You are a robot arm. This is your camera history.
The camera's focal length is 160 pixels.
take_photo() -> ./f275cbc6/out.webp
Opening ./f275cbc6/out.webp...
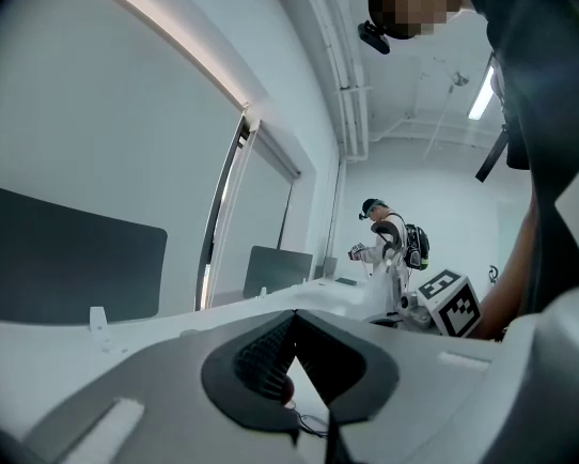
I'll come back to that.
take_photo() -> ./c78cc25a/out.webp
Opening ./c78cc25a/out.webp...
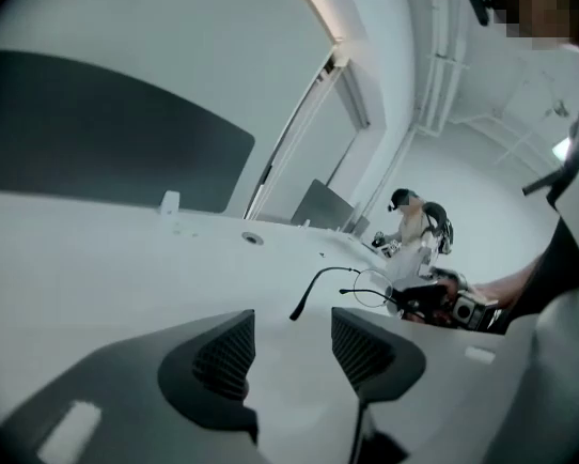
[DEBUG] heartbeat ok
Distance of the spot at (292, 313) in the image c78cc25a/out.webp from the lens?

10.5 inches

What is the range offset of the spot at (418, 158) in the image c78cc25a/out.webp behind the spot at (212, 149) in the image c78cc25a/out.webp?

55.8 inches

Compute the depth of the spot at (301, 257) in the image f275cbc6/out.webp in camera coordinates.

42.8 inches

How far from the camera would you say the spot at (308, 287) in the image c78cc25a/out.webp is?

14.5 inches

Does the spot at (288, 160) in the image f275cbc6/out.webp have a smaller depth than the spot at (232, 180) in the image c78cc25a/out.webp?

no

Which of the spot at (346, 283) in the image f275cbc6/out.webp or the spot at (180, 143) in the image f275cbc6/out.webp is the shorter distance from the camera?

the spot at (180, 143) in the image f275cbc6/out.webp

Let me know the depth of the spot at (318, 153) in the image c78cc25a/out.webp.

40.8 inches

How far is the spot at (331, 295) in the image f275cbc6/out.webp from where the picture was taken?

39.1 inches

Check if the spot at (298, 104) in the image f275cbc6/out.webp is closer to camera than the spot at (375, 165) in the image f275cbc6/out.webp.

yes

